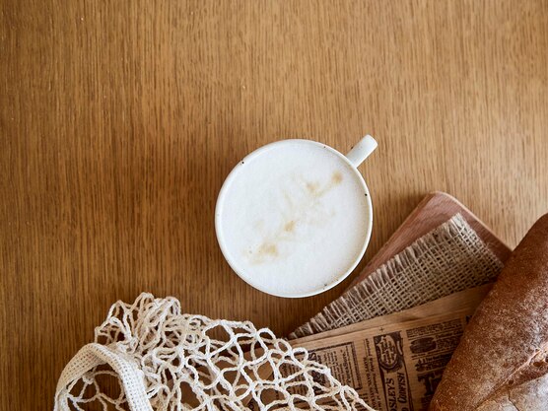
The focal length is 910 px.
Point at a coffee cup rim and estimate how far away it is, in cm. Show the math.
Position in the image: (220, 222)
Edges: (216, 202), (370, 238)
Apparent span = sqrt((370 - 216)^2 + (238 - 202)^2) = 158 px
Actual span ≈ 9.9 cm
Distance = focal length * actual span / apparent span = 910 * 9.9 / 158 = 57.0 cm
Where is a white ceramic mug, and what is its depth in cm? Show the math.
Position in the image: (296, 216)
Edges: (239, 275), (373, 139)
Apparent span = sqrt((373 - 239)^2 + (275 - 139)^2) = 191 px
Actual span ≈ 12.2 cm
Distance = focal length * actual span / apparent span = 910 * 12.2 / 191 = 58.1 cm
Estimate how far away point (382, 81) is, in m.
0.649
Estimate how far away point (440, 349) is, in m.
0.620
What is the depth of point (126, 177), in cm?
63.4
